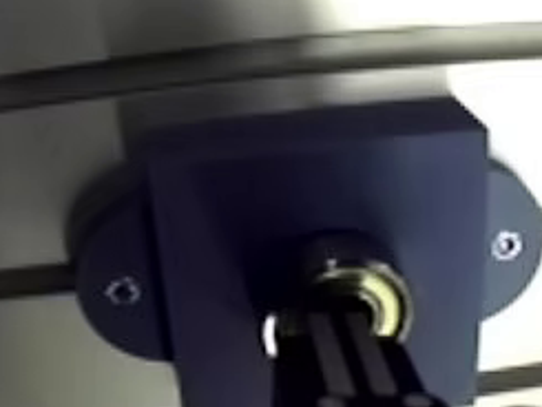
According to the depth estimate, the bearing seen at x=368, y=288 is 0.181 m from the camera.
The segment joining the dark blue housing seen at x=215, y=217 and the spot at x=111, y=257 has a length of 0.031 m.
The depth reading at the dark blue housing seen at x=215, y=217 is 0.182 m.
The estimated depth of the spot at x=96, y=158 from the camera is 0.199 m.
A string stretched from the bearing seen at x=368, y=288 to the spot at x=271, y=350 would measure 0.026 m.
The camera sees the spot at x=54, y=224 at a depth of 0.205 m.
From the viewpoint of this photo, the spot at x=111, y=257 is 0.197 m away.
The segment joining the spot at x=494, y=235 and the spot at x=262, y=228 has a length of 0.062 m.
